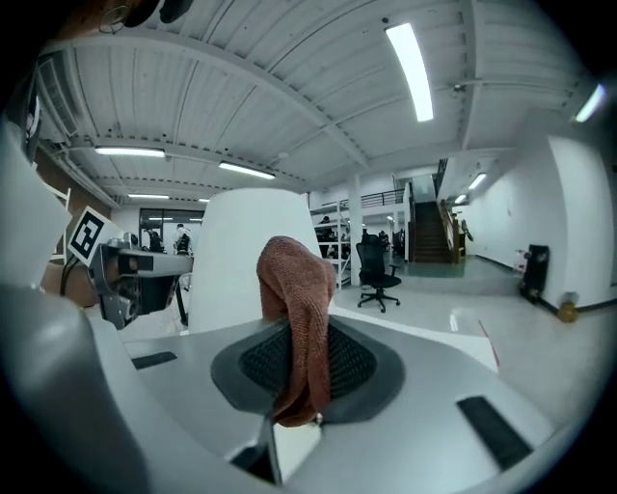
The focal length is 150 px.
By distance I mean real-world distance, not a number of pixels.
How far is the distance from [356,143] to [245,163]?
7.880 feet

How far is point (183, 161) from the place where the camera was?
2.392 meters

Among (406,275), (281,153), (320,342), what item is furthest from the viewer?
(406,275)

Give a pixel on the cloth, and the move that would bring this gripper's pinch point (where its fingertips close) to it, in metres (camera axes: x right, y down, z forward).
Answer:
(300, 310), offset (0.002, -0.011, -0.020)

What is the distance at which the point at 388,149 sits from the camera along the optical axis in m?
2.451

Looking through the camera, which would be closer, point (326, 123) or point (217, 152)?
point (326, 123)

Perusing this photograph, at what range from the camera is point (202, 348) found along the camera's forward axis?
8.3 cm

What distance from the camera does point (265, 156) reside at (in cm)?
282.5

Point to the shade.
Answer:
(236, 261)

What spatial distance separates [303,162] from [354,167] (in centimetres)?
122.1

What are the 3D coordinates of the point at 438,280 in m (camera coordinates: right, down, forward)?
(2.596, 0.747, 2.309)

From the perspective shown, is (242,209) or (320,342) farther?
(242,209)

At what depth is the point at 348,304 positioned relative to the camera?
2.276m

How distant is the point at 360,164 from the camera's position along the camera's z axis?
120.76 inches

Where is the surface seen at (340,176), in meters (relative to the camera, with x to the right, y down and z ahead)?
(0.804, -1.690, 3.435)

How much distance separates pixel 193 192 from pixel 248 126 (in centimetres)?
336.0

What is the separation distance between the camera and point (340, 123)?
6.231 ft

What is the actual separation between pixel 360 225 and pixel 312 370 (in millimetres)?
3335

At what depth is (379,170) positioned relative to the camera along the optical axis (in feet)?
9.392
